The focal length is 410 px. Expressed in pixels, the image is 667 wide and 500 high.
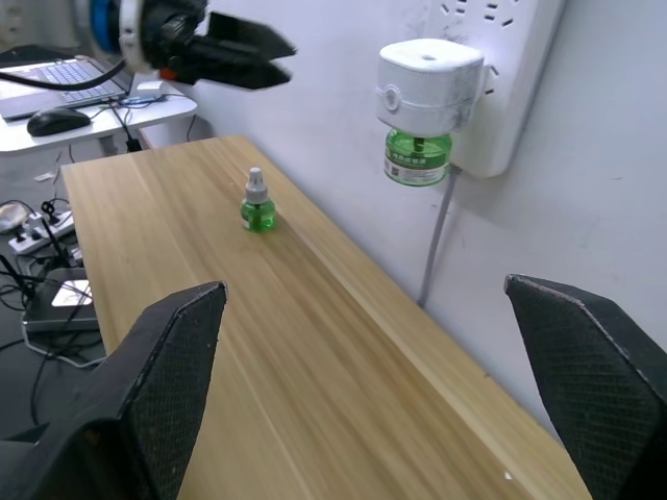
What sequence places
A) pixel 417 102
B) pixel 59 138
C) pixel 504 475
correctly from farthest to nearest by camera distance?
pixel 59 138 > pixel 504 475 > pixel 417 102

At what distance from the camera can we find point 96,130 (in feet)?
2.852

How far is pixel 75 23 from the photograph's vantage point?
26.8 centimetres

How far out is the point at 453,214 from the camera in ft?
1.298

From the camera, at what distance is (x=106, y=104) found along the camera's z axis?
96.5 cm

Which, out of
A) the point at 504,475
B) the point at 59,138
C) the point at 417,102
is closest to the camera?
the point at 417,102

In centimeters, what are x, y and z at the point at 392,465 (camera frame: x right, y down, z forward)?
(4.7, 16.6, 30.9)

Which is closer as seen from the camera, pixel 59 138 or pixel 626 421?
pixel 626 421

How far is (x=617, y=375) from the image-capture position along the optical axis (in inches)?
2.54

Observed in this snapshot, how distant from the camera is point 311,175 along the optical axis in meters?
0.622

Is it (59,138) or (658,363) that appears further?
(59,138)

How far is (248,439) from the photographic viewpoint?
318 millimetres

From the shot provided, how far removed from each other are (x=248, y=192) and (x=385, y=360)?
10.11 inches

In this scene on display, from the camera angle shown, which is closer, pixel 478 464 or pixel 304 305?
pixel 478 464

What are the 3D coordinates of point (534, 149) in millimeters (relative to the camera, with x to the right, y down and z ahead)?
(146, -72, 290)

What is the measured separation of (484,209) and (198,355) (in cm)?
32.3

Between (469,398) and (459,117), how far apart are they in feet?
0.792

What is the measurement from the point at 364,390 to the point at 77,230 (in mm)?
396

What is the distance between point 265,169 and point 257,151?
64 mm

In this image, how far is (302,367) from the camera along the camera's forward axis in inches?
14.54

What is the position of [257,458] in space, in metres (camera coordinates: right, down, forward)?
(-0.056, 0.160, 0.307)

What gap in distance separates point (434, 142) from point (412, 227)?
7.76 inches

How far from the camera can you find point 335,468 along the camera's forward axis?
304 millimetres
